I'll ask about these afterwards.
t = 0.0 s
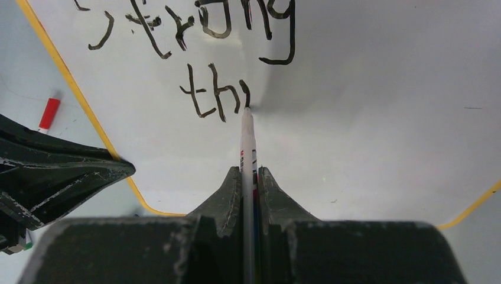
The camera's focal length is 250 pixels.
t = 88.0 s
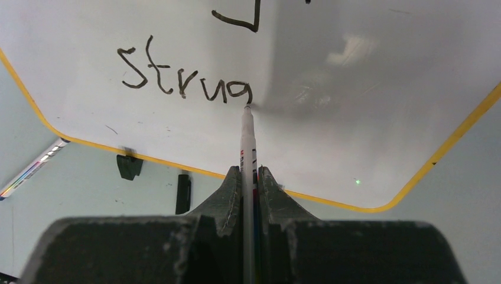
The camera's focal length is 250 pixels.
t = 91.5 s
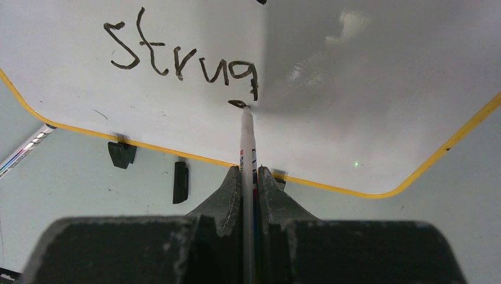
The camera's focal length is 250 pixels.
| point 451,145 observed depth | 6.7 in |
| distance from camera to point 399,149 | 7.2 in |
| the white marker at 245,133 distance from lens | 6.1 in |
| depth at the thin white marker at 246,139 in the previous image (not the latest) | 6.1 in |
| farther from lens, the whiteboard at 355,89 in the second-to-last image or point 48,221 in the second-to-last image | Point 48,221 in the second-to-last image |
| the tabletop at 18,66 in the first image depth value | 13.5 in |
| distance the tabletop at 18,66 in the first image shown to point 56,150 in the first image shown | 9.7 in |
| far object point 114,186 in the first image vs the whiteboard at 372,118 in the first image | Point 114,186 in the first image |
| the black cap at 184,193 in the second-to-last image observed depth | 10.6 in |
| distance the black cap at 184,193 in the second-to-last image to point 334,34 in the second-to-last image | 8.2 in |
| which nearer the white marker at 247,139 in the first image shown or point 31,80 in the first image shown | The white marker at 247,139 in the first image shown |
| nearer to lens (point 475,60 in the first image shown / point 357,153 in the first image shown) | Point 475,60 in the first image shown |
